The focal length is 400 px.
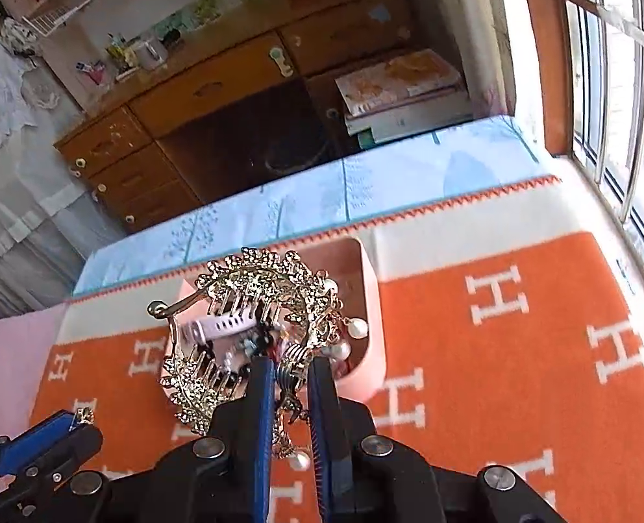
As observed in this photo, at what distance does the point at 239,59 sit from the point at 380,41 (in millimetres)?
367

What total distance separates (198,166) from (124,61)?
1.845 feet

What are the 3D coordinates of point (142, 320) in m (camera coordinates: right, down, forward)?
(-0.209, 0.068, 0.429)

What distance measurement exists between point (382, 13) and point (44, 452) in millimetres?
1031

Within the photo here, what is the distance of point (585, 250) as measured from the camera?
0.28 meters

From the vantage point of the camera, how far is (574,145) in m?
0.76

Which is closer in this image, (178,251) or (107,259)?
(178,251)

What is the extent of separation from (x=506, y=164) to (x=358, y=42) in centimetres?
70.2

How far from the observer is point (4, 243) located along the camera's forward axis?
1.24 meters

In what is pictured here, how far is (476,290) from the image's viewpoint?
29.9cm

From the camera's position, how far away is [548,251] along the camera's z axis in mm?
292

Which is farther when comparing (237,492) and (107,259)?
(107,259)

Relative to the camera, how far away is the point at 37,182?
43.82 inches

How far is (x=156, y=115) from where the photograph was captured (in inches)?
41.02

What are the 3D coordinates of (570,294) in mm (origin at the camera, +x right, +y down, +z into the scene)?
(192, 23, 262)

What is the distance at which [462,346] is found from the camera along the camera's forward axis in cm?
27.5
